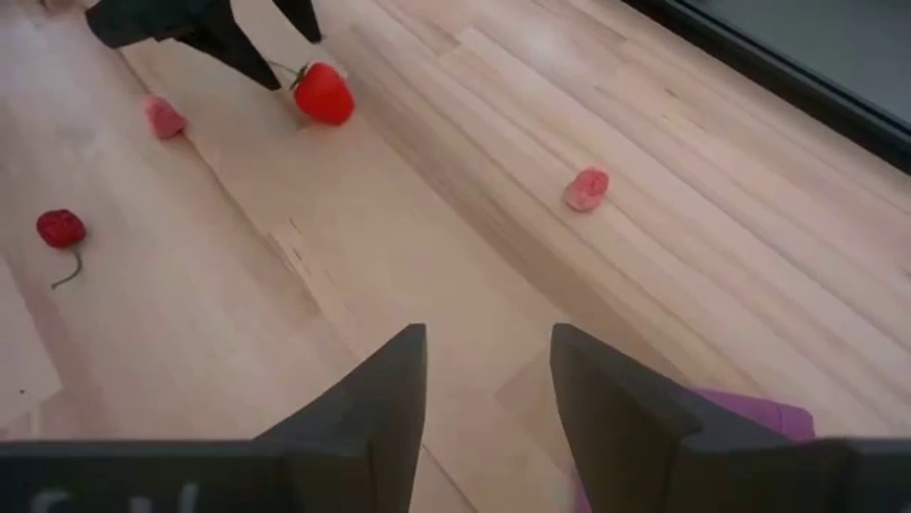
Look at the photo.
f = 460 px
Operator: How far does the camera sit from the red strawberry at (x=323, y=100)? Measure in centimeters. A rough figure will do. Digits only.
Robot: 34
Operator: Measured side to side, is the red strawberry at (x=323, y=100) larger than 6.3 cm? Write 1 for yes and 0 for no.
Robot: 0
